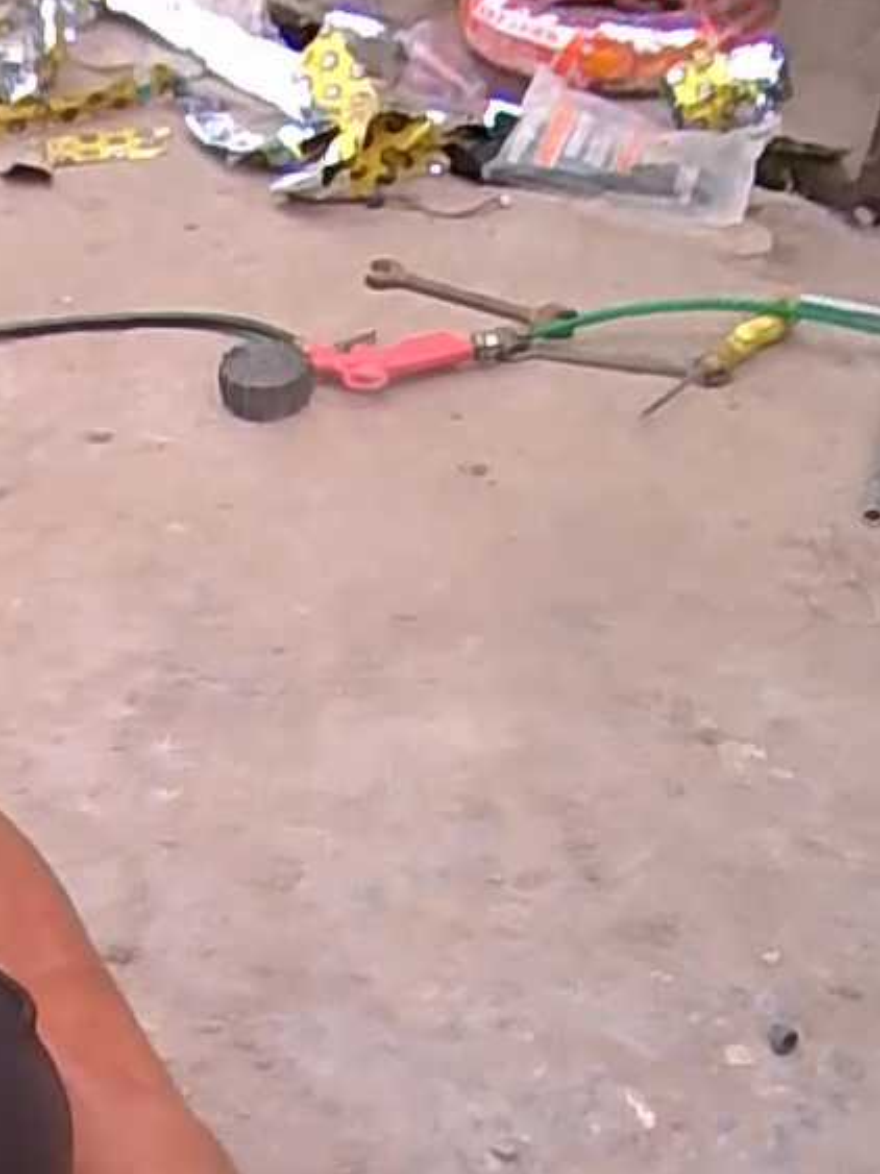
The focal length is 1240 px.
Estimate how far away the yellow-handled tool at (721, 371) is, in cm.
100.2
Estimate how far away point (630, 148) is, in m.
1.212
